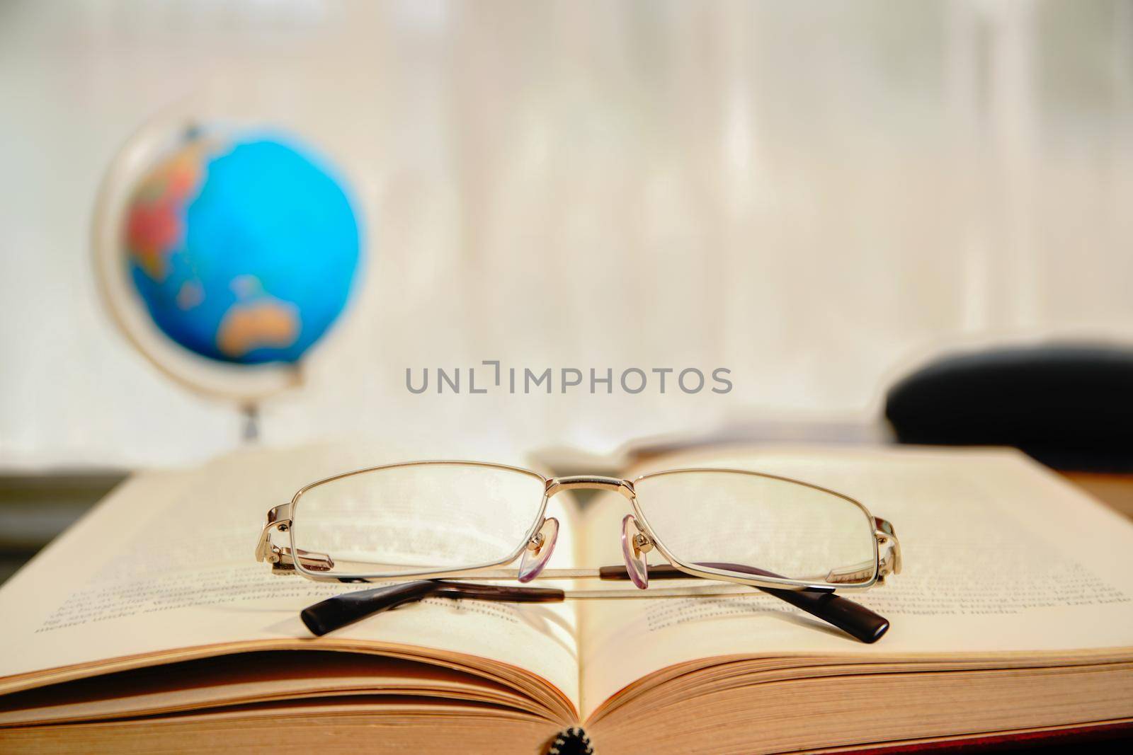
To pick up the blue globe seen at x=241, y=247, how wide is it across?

3.6 inches

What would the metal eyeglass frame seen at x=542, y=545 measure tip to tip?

5.2 inches

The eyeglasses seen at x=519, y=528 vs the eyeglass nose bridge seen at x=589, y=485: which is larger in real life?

the eyeglasses

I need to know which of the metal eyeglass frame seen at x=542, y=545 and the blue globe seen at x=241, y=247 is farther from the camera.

the blue globe

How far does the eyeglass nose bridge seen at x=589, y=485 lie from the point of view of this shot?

8.9 inches

